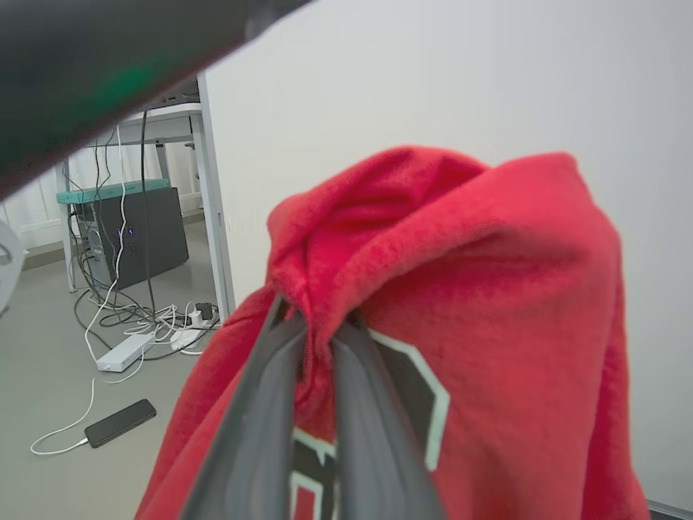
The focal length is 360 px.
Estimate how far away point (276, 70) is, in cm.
68.7
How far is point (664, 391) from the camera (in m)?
0.507
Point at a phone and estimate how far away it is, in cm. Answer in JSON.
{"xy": [105, 430], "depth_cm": 90.4}
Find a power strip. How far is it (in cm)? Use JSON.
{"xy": [133, 347], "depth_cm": 124.4}
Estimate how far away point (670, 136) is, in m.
0.428
